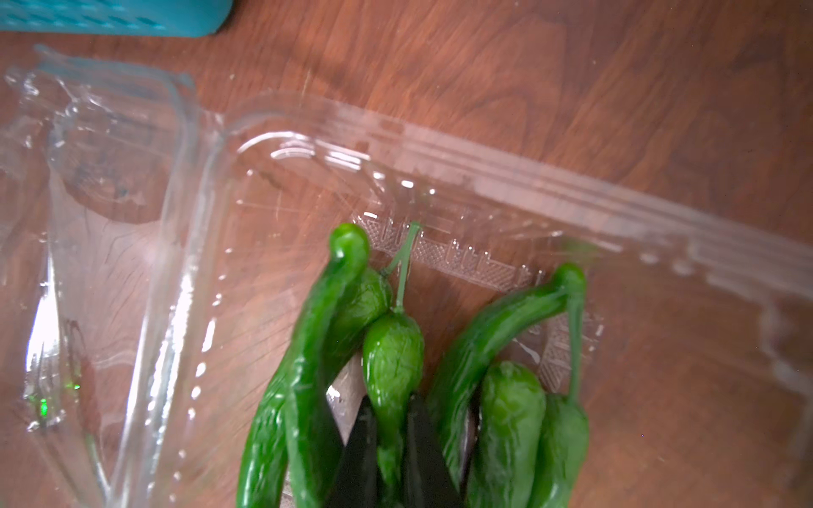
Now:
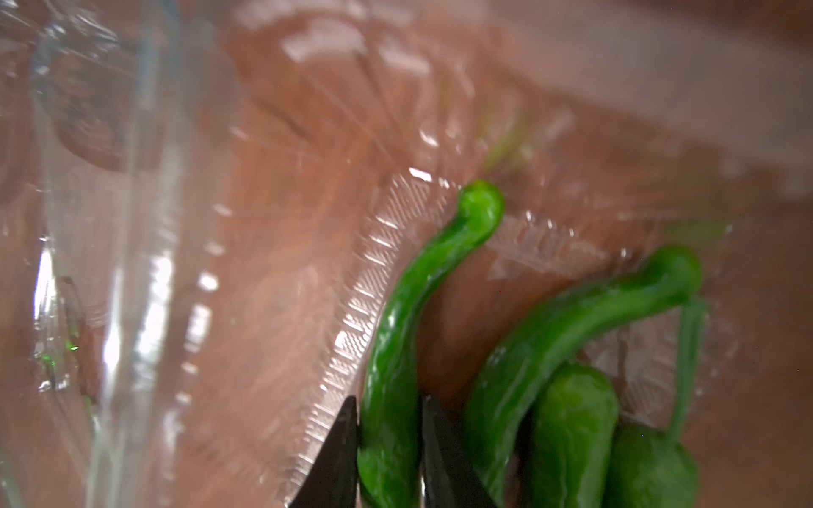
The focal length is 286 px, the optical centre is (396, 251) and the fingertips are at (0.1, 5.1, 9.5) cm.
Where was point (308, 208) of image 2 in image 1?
[286, 244]
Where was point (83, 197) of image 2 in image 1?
[86, 243]
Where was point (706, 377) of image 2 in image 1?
[587, 353]
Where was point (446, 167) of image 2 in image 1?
[391, 208]
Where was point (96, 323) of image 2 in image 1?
[103, 365]
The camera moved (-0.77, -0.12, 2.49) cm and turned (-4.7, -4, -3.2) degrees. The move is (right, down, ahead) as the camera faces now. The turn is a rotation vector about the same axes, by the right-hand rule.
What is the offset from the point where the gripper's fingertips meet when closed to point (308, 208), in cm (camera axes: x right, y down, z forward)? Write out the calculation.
In image 1: (286, 244)
Lens distortion: small
Corrected for the turn = (286, 244) rotated by (4.7, 4, 3.2) degrees = (309, 215)
Disparity in y = 215 - 208 = 7 px, too small to triangulate
Depth by eye: about 9.2 cm
Right of the camera = (x - centre x) * depth / focal length = (308 - 396) * 9.2 / 286 = -2.8 cm
Down from the camera = (y - centre y) * depth / focal length = (208 - 251) * 9.2 / 286 = -1.4 cm
Offset = (right, down, depth) - fingertips = (-2.8, -1.4, 9.2) - (0.1, 5.1, 9.5) = (-2.9, -6.5, -0.3) cm
Between the fingers? no
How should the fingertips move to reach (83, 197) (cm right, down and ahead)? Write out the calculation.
In image 1: (86, 243)
Lens distortion: small
Corrected for the turn = (86, 243) rotated by (4.7, 4, 3.2) degrees = (126, 205)
Disparity in x = 126 - 83 = 43 px
Pixels from centre = 126 - 396 = -270 px
Depth = (focal length * move right - pixels from centre * move ahead) / disparity = (286 * (-0.77) - (-270) * 2.49) / 43 = (-220.22 - (-672.3)) / 43 = 452.08 / 43 = 10.5 cm
Right of the camera = (x - centre x) * depth / focal length = (83 - 396) * 10.5 / 286 = -11.5 cm
Down from the camera = (y - centre y) * depth / focal length = (197 - 251) * 10.5 / 286 = -2.0 cm
Offset = (right, down, depth) - fingertips = (-11.5, -2.0, 10.5) - (0.1, 5.1, 9.5) = (-11.6, -7.1, 1.0) cm
Between the fingers? no
